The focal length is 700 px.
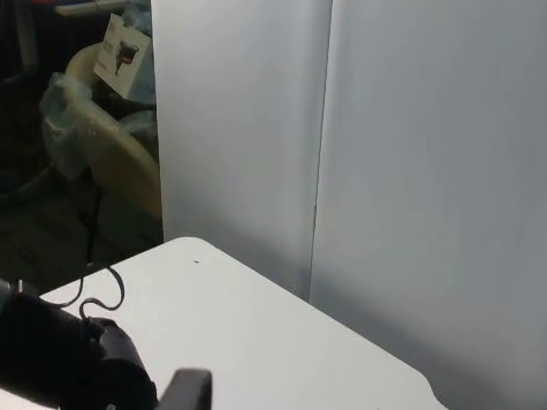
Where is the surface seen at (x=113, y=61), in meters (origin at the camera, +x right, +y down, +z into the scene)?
(-0.501, -0.448, 2.200)

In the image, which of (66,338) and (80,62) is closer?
(66,338)

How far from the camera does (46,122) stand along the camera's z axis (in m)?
2.189

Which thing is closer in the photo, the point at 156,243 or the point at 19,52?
the point at 156,243

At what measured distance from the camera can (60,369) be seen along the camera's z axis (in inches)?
14.99

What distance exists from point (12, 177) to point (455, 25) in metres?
2.656

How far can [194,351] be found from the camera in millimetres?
927

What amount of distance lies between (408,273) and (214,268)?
1.055ft

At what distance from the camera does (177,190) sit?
1309 millimetres

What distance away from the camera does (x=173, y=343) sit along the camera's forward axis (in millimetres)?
938

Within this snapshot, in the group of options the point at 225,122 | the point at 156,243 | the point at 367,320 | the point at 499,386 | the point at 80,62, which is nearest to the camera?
the point at 499,386

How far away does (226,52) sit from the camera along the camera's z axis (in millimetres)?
1069

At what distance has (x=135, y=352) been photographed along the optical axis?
42.2cm

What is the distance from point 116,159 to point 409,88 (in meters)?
1.418

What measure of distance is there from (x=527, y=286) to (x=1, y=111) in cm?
296.3

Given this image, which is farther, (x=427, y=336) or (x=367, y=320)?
(x=367, y=320)

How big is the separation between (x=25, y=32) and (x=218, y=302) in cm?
243.3

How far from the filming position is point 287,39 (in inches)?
38.06

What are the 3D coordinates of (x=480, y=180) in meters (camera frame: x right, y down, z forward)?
(0.234, -0.028, 0.813)

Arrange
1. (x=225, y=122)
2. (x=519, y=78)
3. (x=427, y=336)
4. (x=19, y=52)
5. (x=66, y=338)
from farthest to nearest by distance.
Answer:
(x=19, y=52) → (x=225, y=122) → (x=427, y=336) → (x=519, y=78) → (x=66, y=338)

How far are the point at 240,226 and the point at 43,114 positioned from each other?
125.7cm

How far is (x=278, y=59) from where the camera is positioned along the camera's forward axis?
39.06 inches

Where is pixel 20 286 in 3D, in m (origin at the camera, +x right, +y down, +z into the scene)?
(-0.141, 0.045, 0.384)
